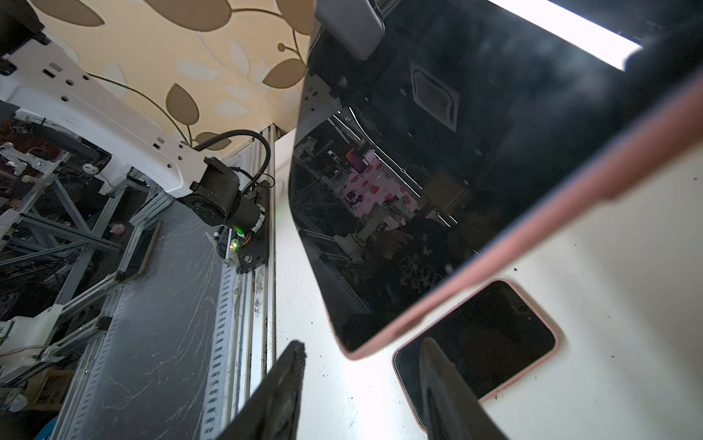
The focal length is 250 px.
estimated depth of pixel <223, 58> = 55.8 cm
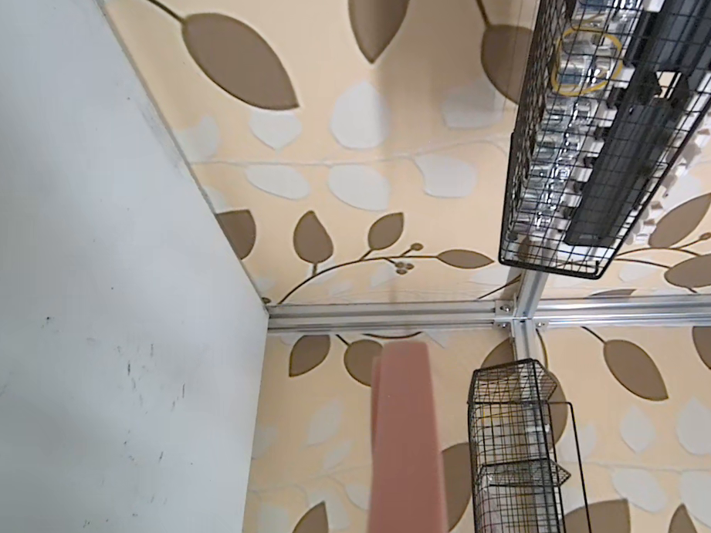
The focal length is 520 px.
estimated depth of pixel <394, 460> = 7.8 cm
